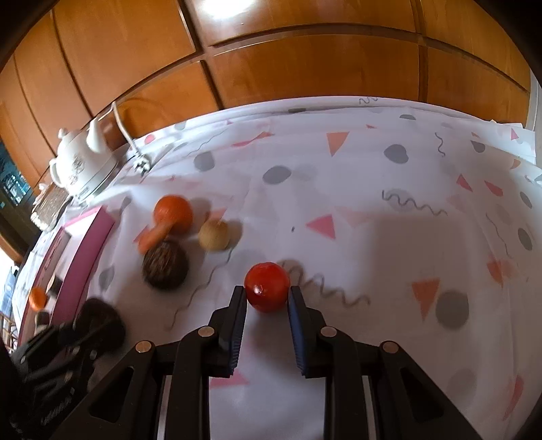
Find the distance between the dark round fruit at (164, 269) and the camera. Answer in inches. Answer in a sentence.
Measured from the camera, the dark round fruit at (164, 269) is 5.6 in away.
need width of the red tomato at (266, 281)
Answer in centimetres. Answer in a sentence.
To fit around the red tomato at (266, 281), the fingers should spread 2.5 cm.
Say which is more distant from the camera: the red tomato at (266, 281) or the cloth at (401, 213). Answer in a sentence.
As for the red tomato at (266, 281) and the cloth at (401, 213), the farther away is the cloth.
